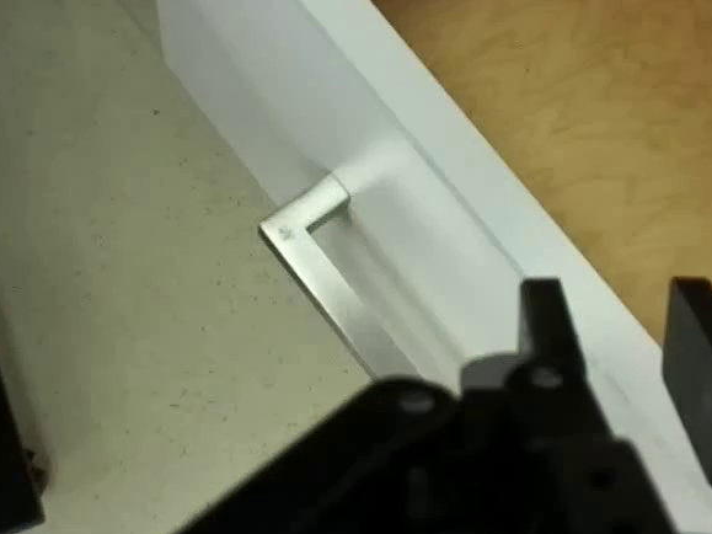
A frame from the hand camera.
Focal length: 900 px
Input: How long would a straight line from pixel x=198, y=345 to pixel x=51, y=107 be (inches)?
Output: 14
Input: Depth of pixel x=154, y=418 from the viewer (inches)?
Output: 45
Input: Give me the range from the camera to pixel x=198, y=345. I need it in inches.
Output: 46
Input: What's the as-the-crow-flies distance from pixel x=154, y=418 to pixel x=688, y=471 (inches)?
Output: 37
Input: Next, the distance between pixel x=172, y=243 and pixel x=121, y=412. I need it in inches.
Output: 9
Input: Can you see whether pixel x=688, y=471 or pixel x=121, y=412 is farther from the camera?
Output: pixel x=121, y=412
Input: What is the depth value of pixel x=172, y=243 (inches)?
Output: 47
